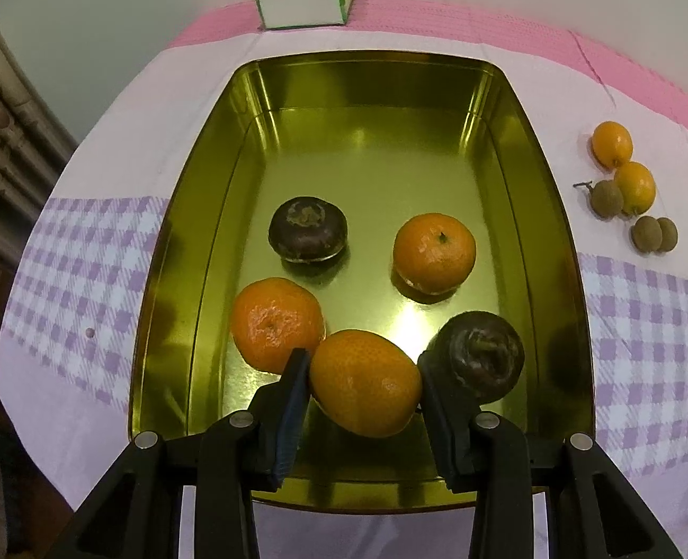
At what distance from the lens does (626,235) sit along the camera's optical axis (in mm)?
160

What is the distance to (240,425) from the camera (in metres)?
0.07

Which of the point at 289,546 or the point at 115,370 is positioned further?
the point at 115,370

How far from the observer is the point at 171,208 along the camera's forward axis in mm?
132

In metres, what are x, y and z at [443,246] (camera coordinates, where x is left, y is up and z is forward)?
(-0.042, 0.014, 0.135)

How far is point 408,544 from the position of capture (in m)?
0.11

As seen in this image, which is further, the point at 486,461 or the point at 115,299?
the point at 115,299

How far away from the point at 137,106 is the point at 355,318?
31.4cm

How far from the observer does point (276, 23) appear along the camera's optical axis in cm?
27.9

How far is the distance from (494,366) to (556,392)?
0.114 ft

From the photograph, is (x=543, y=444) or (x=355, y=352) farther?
(x=355, y=352)

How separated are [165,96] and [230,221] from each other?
0.650 ft

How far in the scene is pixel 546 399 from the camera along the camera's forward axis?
0.12 metres

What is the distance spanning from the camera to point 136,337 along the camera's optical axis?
0.362 feet

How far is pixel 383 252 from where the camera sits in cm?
16.8

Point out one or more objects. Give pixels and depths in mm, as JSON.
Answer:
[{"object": "orange", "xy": [365, 382], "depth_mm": 97}, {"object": "tin", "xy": [563, 254], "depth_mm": 115}]

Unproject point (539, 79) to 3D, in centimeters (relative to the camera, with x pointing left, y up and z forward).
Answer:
(-18.6, 19.4, 22.7)

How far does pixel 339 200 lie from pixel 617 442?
215mm
